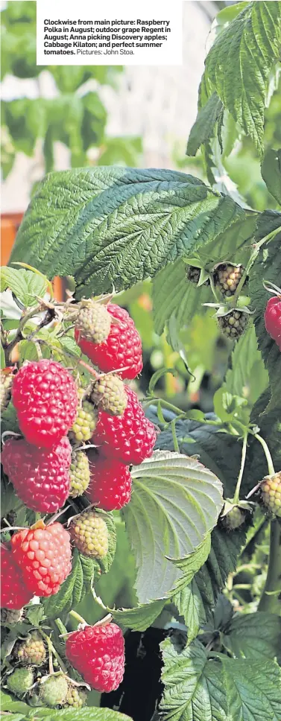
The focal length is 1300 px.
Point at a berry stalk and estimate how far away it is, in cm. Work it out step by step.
Position in the image: (241, 469)
Edges: (235, 503), (247, 430)
Size in the image = sqrt((247 - 235)^2 + (503 - 430)^2) = 74 px
Physical size ≈ 2.6 cm
Depth = focal length * physical size / size in the image = 1300 * 2.6 / 74 = 45.7 cm
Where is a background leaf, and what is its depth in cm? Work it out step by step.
Position in the image: (168, 518)
Edges: (146, 602), (185, 456)
Size in the image = sqrt((185 - 146)^2 + (602 - 456)^2) = 151 px
Physical size ≈ 5.2 cm
Depth = focal length * physical size / size in the image = 1300 * 5.2 / 151 = 44.8 cm
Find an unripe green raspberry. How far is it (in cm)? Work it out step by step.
Position in the image: (89, 534)
Edges: (83, 512), (98, 557)
Size in the image = sqrt((98 - 83)^2 + (557 - 512)^2) = 47 px
Physical size ≈ 1.5 cm
Depth = focal length * physical size / size in the image = 1300 * 1.5 / 47 = 41.5 cm
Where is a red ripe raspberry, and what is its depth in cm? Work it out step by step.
Position in the image: (45, 401)
Edges: (42, 360), (48, 448)
Size in the image = sqrt((48 - 42)^2 + (448 - 360)^2) = 88 px
Physical size ≈ 2.5 cm
Depth = focal length * physical size / size in the image = 1300 * 2.5 / 88 = 36.9 cm
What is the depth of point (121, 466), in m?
0.40
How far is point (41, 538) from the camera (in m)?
0.38
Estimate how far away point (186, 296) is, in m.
0.54
